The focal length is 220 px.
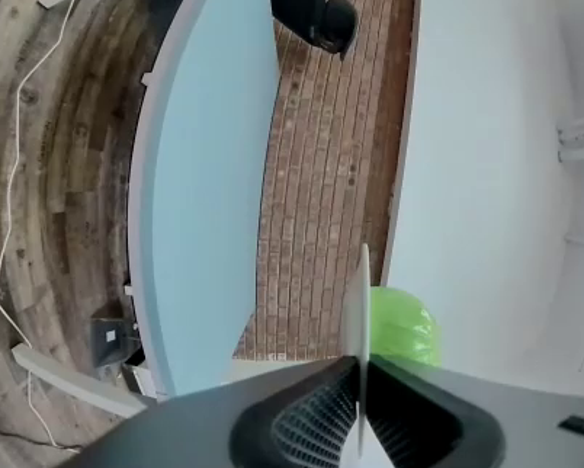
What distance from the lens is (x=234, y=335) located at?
76.1 centimetres

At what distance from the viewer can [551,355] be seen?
35.27 inches

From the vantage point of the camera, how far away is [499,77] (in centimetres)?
78.8

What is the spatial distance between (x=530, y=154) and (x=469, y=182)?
2.030 feet

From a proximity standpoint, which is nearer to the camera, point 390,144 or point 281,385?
point 281,385

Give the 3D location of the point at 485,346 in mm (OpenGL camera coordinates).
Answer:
(1296, -795, -999)

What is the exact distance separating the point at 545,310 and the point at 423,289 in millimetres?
1376

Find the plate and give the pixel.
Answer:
(361, 320)

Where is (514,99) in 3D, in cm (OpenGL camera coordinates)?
(129.3, 91.3, -79.3)

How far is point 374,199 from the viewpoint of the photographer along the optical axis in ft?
3.471

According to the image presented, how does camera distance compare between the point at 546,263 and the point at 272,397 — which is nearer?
the point at 272,397

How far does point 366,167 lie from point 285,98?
1.746 feet

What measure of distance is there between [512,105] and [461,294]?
1.252m

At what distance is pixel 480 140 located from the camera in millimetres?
852

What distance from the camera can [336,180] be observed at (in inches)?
41.60

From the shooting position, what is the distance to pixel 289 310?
113.8cm

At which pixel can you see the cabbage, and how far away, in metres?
(404, 327), 0.106 metres

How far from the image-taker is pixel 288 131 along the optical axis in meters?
1.039

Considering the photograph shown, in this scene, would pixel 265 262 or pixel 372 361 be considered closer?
pixel 372 361

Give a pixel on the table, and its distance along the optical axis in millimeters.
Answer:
(201, 175), 452 millimeters
